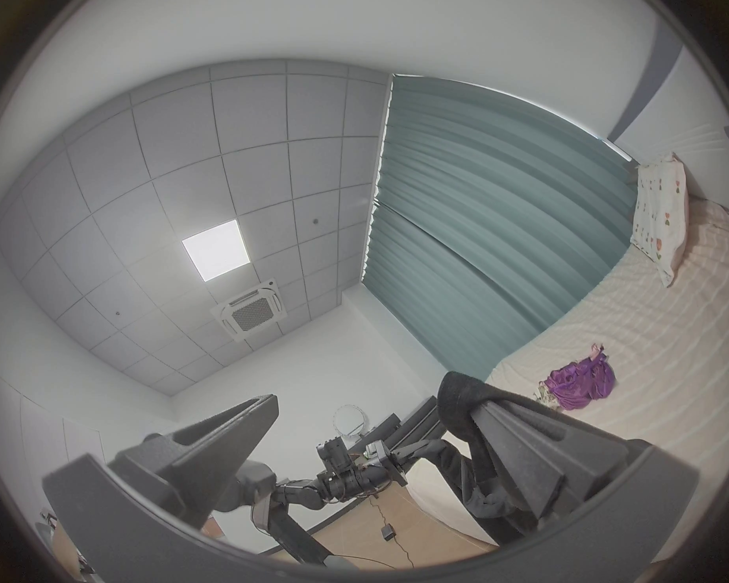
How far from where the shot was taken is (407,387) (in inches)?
121.92

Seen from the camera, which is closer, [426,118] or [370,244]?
[426,118]

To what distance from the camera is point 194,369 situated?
2.510 m

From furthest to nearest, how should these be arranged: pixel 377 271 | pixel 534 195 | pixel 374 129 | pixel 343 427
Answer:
pixel 377 271 → pixel 343 427 → pixel 374 129 → pixel 534 195

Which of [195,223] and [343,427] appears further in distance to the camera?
[343,427]

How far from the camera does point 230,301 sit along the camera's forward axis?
7.565ft

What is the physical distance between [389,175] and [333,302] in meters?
2.460

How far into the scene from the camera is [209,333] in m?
2.357

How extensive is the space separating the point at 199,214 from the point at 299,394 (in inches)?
110.37

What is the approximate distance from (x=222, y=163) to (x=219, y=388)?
3322 mm

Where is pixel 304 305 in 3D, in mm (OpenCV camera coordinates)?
(-1016, 244, 3389)

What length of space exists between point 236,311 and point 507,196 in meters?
3.293

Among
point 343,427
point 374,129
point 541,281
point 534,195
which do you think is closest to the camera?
point 534,195

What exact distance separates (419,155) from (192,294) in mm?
2912

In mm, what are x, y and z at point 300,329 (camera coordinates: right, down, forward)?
(-1193, 695, 3647)

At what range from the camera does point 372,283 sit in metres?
3.729

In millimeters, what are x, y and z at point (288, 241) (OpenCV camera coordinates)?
(-921, -607, 2344)

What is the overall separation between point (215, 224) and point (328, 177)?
4.227ft

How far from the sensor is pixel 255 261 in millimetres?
2214

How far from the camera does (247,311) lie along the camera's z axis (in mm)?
2597

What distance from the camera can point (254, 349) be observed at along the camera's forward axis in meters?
3.237

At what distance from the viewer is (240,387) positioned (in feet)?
9.395

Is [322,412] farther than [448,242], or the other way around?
[322,412]
